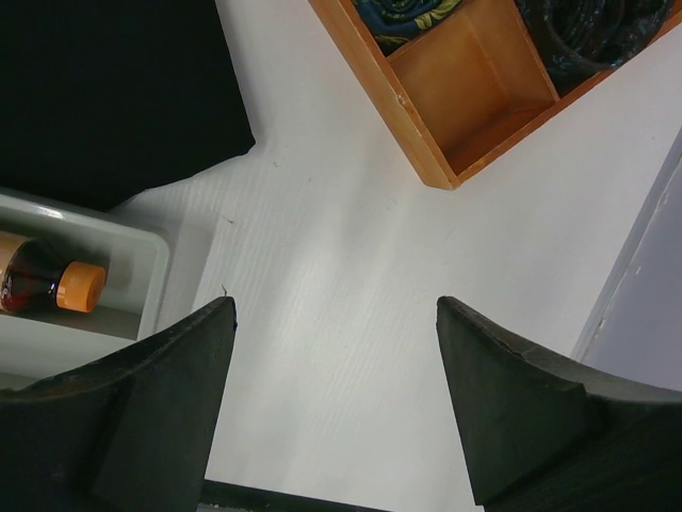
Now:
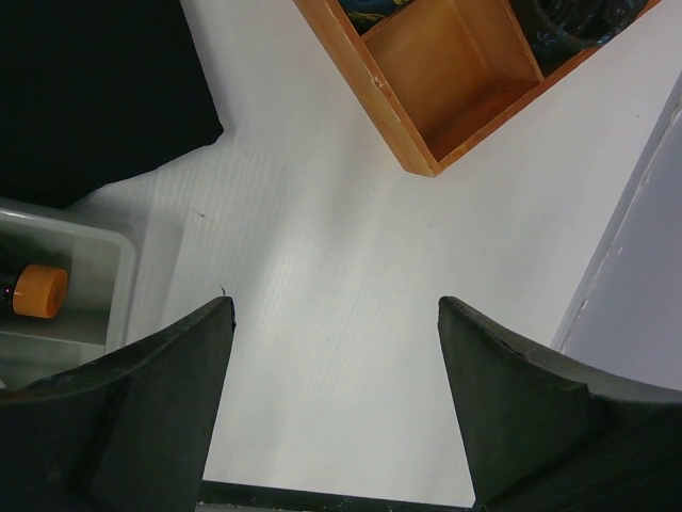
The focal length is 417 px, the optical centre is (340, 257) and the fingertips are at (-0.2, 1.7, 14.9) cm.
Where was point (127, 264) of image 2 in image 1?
[160, 264]
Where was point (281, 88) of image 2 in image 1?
[310, 104]
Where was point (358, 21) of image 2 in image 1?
[384, 44]
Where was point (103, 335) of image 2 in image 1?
[135, 333]
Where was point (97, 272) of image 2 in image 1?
[132, 271]
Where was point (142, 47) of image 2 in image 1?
[185, 64]
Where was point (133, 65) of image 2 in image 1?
[176, 80]
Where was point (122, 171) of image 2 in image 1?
[159, 177]
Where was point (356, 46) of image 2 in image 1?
[381, 66]
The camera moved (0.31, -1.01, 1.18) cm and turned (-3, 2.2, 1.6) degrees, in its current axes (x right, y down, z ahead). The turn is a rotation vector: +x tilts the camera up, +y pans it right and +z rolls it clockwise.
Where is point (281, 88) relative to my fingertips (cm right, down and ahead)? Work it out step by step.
In image 1: (310, 104)
Lens distortion: small
Corrected for the turn = (310, 104) rotated by (3, -2.2, -1.6) degrees = (288, 79)
Shift in y = 79 - 88 = -9 px, too small to triangulate
Depth ≈ 26.2 cm
Right of the camera = (x - centre x) * depth / focal length = (281 - 340) * 26.2 / 417 = -3.7 cm
Down from the camera = (y - centre y) * depth / focal length = (88 - 257) * 26.2 / 417 = -10.6 cm
Offset = (right, down, depth) - fingertips = (-3.7, -10.6, 26.2) - (-0.2, 1.7, 14.9) = (-3.5, -12.3, 11.3) cm
Would closing now pinch that exact spot? no
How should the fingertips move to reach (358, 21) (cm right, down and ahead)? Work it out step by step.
In image 1: (384, 44)
Lens distortion: small
Corrected for the turn = (384, 44) rotated by (3, -2.2, -1.6) degrees = (362, 15)
Shift in y = 15 - 21 = -6 px, too small to triangulate
Depth ≈ 21.9 cm
Right of the camera = (x - centre x) * depth / focal length = (358 - 340) * 21.9 / 417 = 0.9 cm
Down from the camera = (y - centre y) * depth / focal length = (21 - 257) * 21.9 / 417 = -12.4 cm
Offset = (right, down, depth) - fingertips = (0.9, -12.4, 21.9) - (-0.2, 1.7, 14.9) = (1.1, -14.1, 7.0) cm
Would closing now pinch that exact spot? no
